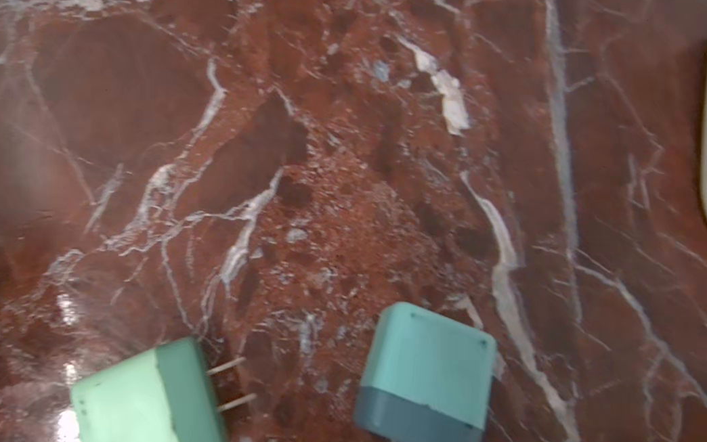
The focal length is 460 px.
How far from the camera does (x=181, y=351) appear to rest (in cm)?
15.2

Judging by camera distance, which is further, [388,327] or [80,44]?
[80,44]

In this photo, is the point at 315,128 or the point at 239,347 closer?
the point at 239,347

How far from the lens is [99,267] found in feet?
0.580

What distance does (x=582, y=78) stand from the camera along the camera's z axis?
25.6 centimetres

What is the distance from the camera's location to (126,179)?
189 millimetres

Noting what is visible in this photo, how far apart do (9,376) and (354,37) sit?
0.211 m

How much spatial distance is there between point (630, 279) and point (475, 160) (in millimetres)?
83

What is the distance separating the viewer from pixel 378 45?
236 mm

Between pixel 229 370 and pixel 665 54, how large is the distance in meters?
0.265

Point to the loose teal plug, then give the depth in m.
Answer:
[426,389], 0.168 m

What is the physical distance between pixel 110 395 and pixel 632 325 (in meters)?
0.217

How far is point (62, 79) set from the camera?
195mm

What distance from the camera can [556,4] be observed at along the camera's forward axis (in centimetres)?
26.6

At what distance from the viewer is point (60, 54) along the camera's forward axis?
7.78 inches

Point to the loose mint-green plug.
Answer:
(150,417)

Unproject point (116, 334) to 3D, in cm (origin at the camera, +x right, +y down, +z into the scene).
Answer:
(-9.7, 4.4, 17.1)

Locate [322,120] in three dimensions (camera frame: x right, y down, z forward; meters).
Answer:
(-0.017, -0.044, 0.218)

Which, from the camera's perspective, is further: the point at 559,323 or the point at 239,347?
the point at 559,323
